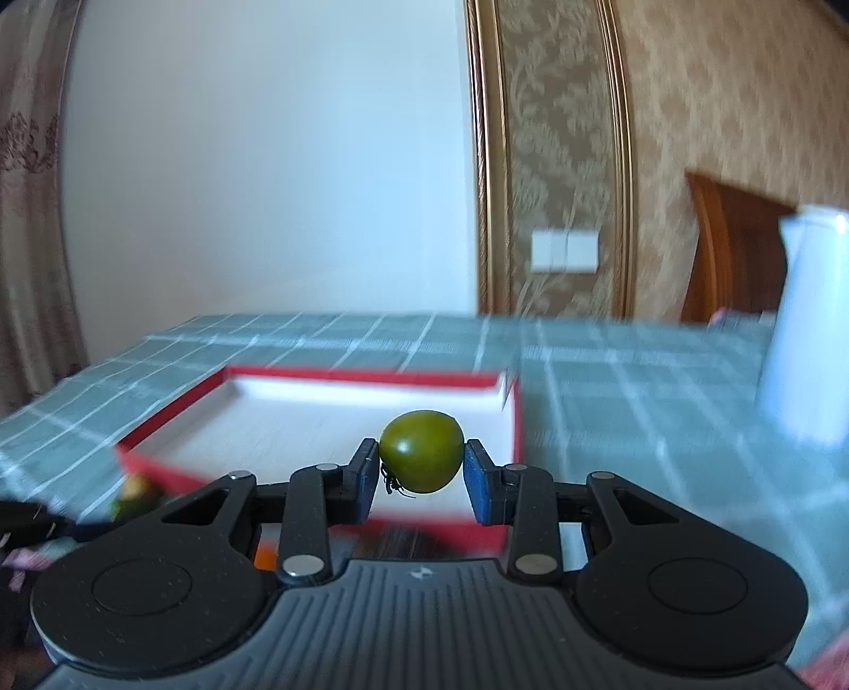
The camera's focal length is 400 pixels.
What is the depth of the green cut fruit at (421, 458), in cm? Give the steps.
Physical span ≈ 3.0 cm
Opposite edges: (421, 410), (421, 493)
Span in the image = 493 − 410 = 83 px
Distance from the camera = focal length × physical span ÷ span in the image = 400 × 3.0 ÷ 83 = 14.5 cm
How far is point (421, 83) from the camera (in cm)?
78.5
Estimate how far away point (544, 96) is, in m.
0.739
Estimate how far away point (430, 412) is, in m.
0.145
